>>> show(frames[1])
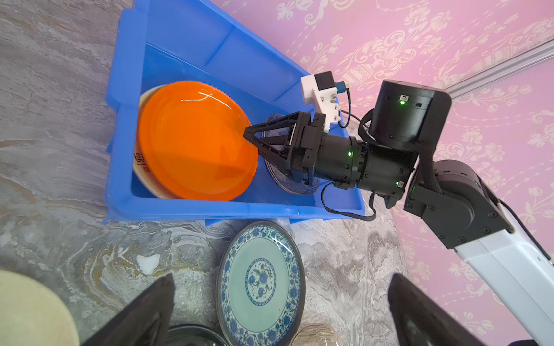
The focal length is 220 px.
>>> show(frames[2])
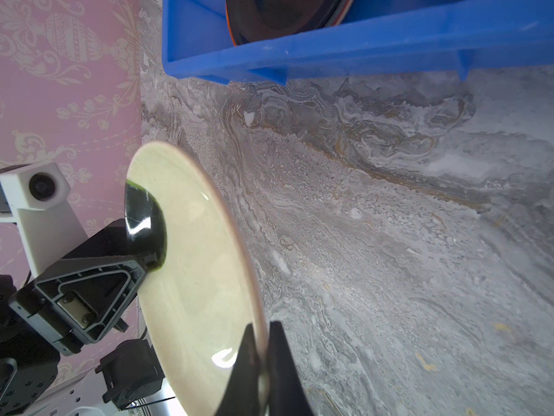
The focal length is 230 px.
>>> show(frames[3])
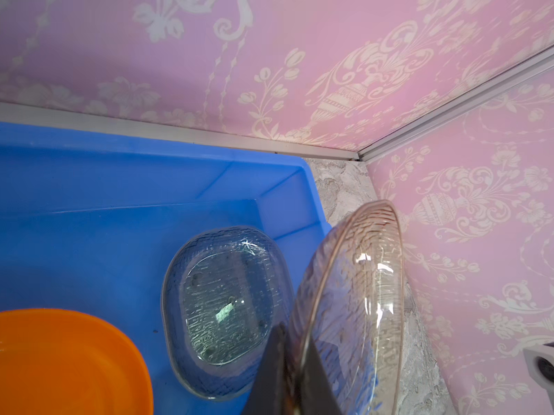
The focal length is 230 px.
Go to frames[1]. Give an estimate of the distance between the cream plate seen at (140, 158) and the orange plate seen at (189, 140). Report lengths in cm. About 6.2 cm apart.
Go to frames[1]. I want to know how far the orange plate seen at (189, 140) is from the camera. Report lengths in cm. 27.6 cm.
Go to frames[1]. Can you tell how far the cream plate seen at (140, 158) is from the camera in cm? Depth: 22.7 cm.
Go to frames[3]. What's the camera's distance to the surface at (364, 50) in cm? Around 27.6 cm.
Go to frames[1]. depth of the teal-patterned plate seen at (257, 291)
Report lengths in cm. The depth is 30.5 cm.
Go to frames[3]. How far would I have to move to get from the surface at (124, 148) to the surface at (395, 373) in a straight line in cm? Estimated: 22.9 cm.
